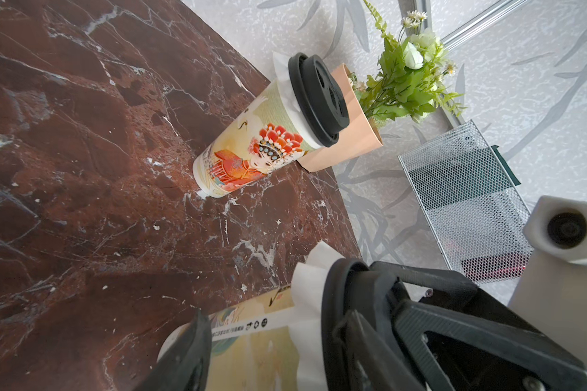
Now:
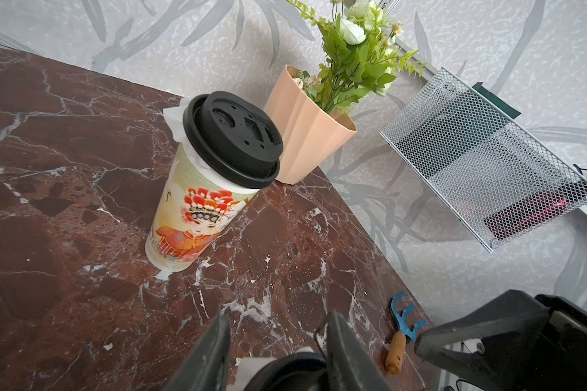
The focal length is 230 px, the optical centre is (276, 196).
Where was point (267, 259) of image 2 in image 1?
[278, 222]
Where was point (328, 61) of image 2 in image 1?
[379, 74]
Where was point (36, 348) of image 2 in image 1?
[108, 202]
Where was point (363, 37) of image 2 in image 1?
[420, 65]
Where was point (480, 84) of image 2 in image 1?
[495, 147]
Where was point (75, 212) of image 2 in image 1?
[147, 111]
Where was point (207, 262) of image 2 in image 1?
[235, 201]
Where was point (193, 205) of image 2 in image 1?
[265, 139]
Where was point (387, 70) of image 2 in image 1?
[431, 101]
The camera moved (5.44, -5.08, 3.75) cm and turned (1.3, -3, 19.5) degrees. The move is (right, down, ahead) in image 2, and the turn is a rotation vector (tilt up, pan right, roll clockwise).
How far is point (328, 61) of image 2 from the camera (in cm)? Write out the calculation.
Match in image 1: (379, 74)
Lens distortion: small, but non-square pixels can throw off triangulation
Depth by eye: about 48.2 cm
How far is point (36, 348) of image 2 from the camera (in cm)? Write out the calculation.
Match in image 1: (108, 202)
Lens distortion: small, but non-square pixels can throw off triangulation
Depth by eye: about 17.5 cm
